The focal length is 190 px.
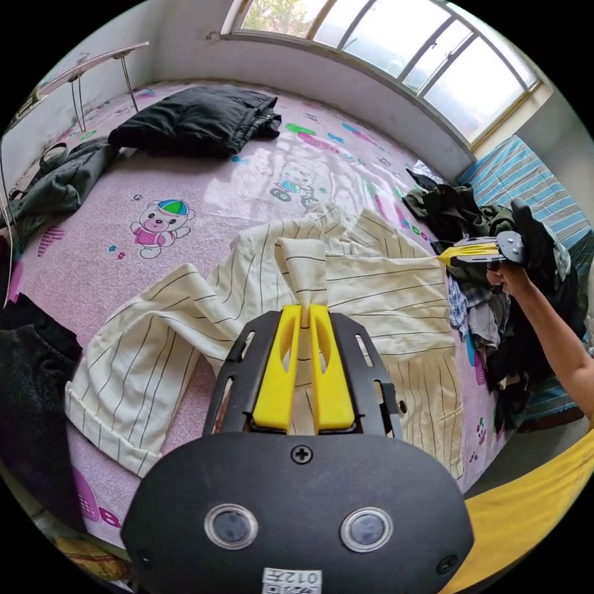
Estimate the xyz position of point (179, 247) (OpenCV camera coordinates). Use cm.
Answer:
(-17.6, -7.7, 25.3)

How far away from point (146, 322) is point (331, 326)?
0.640 feet

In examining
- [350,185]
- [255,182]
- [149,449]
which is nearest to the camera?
[149,449]

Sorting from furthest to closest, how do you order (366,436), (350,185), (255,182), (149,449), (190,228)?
(350,185), (255,182), (190,228), (149,449), (366,436)

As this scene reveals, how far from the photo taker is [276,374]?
0.076 meters

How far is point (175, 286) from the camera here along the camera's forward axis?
0.187 meters

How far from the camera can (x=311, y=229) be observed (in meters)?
0.299

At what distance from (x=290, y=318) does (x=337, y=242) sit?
10.78 inches

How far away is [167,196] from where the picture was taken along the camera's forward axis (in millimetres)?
282

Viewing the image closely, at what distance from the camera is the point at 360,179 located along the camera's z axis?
52.6 cm

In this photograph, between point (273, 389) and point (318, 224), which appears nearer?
point (273, 389)

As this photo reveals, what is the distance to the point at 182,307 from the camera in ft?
0.652

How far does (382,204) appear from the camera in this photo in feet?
1.665

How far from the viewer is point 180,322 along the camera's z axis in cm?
17.7

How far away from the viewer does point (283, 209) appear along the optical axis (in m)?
0.354

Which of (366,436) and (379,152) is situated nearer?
(366,436)

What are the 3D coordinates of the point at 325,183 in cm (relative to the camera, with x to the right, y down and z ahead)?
(7.3, -29.1, 44.3)

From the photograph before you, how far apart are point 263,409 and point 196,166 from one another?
0.476m

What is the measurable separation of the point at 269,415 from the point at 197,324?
168mm

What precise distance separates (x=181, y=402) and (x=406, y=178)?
1.119 meters

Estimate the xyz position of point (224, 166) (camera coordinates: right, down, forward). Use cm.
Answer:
(-16.0, -29.3, 35.6)

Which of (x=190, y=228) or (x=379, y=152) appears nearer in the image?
(x=190, y=228)

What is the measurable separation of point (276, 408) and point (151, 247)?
30.2 centimetres
